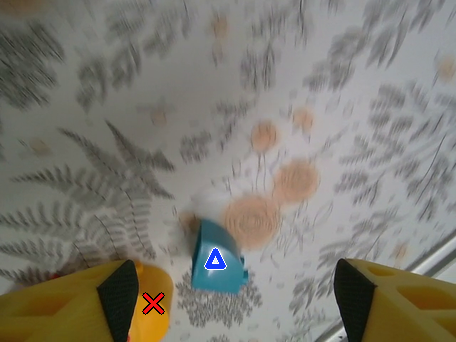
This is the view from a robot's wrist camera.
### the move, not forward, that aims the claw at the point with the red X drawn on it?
4.7 centimeters to the left, then 6.8 centimeters down

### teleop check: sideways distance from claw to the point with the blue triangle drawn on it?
1.0 centimeters to the left

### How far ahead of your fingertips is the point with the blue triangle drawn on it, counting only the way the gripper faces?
5.1 centimeters

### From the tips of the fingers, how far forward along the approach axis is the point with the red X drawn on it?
4.2 centimeters

